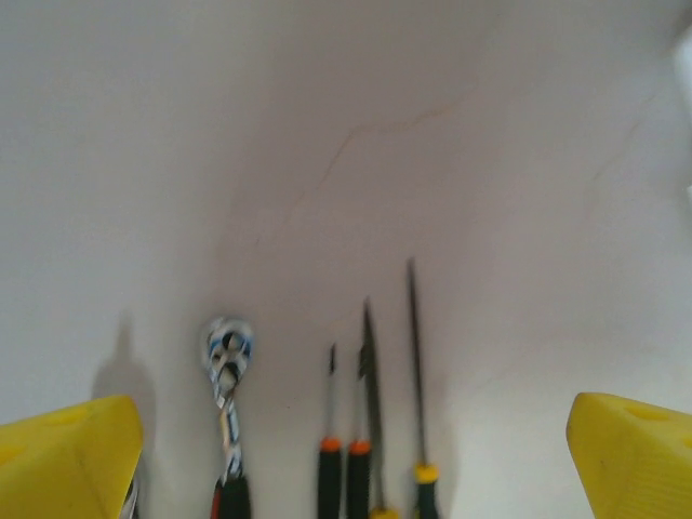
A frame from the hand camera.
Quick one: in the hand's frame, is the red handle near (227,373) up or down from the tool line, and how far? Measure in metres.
Move 0.081 m down.

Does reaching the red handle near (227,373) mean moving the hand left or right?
The red handle near (227,373)? left.

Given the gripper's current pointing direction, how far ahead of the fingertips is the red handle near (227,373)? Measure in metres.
Approximately 0.108 m.

